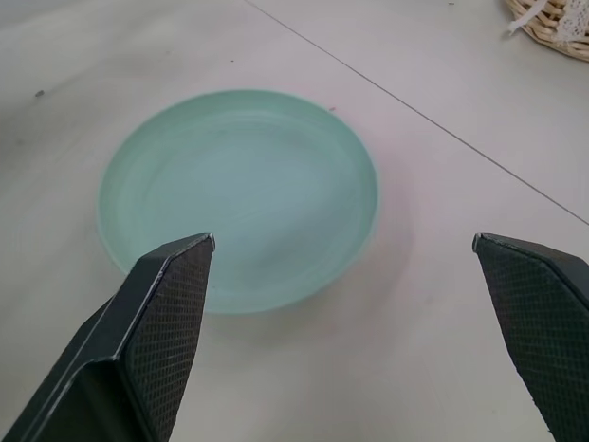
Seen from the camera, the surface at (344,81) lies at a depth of 38.4 cm.
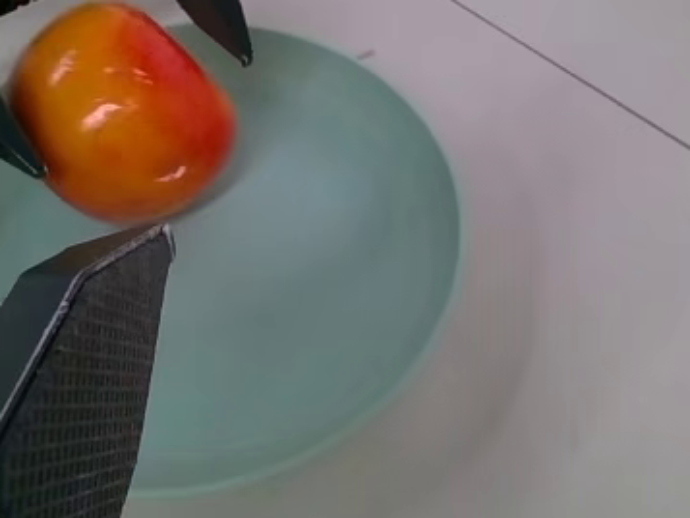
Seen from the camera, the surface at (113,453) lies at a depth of 8.1 cm.
